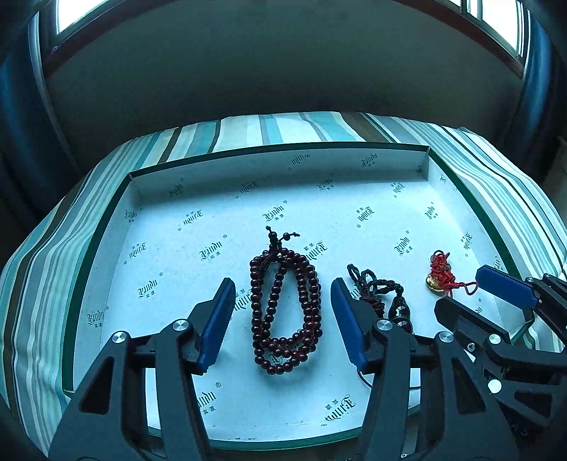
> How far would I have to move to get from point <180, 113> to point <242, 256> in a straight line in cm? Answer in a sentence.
The distance is about 58.6 cm.
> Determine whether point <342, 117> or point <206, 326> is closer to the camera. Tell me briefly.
Point <206, 326>, by the look of it.
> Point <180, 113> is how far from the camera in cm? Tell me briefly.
About 52.7 cm from the camera.
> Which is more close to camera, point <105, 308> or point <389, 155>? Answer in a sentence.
Point <105, 308> is nearer the lens.
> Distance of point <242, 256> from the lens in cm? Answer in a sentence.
It's about 15.7 cm away.
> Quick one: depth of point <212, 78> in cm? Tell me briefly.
Close to 47.1 cm.
